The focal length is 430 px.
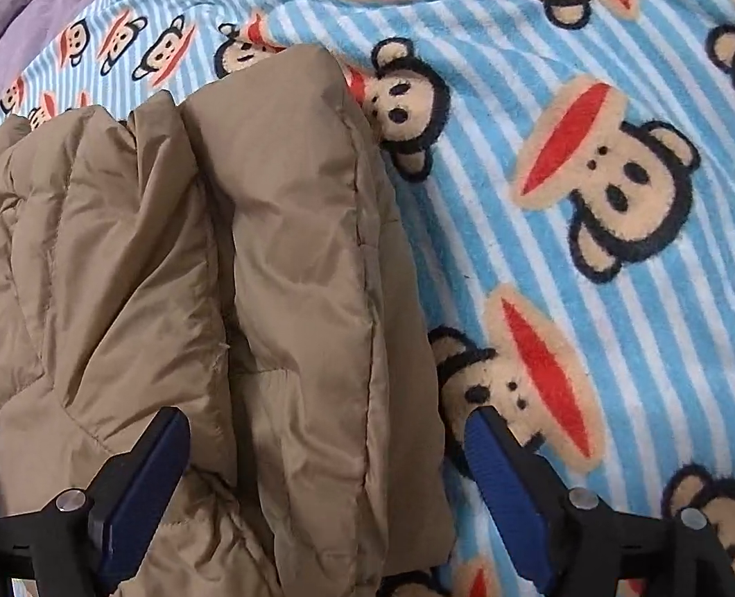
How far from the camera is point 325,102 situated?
0.423ft

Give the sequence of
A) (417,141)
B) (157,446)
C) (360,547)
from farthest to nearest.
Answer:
1. (417,141)
2. (360,547)
3. (157,446)

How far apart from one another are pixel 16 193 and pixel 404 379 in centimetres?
20.2

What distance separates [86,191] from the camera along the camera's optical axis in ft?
0.43

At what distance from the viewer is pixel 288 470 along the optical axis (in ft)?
0.39

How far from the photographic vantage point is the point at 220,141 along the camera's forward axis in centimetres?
14.0

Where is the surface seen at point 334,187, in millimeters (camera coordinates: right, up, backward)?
(-10, 34, -125)

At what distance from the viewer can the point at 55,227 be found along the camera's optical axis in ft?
0.44

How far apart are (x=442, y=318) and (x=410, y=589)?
11.8cm

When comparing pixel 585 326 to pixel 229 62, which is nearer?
pixel 585 326

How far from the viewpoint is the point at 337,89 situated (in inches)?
5.18

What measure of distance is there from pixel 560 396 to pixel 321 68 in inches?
5.66

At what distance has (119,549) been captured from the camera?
0.197 ft

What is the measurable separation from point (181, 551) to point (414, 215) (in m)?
0.16

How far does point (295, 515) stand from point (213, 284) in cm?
8.0

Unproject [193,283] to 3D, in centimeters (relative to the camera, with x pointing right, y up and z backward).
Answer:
(-5.7, 0.5, -13.1)

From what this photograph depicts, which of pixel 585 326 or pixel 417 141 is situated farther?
pixel 417 141

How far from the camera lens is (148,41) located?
0.976ft

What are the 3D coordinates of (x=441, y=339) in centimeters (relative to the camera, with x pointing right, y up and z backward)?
(3.0, -1.7, -17.0)

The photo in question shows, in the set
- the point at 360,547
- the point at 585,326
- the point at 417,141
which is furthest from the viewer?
the point at 417,141

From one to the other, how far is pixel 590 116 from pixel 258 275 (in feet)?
0.46

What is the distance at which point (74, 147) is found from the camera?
0.445ft
